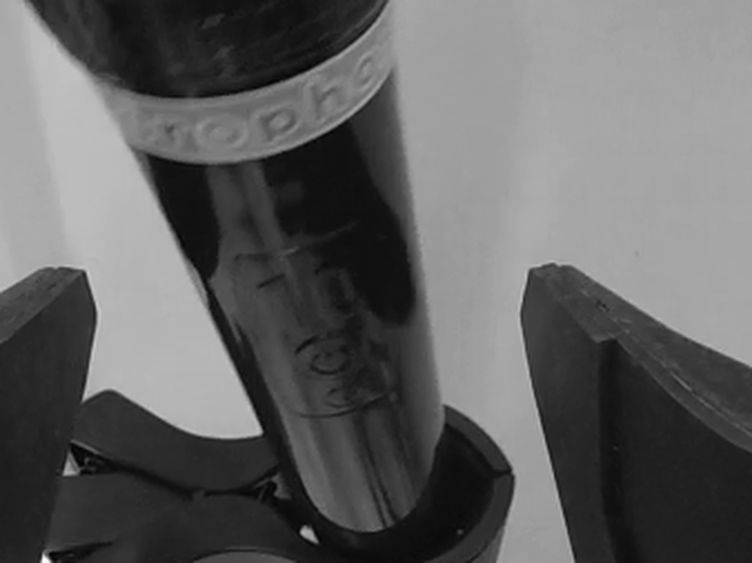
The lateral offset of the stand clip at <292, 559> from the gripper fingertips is 4 mm left.
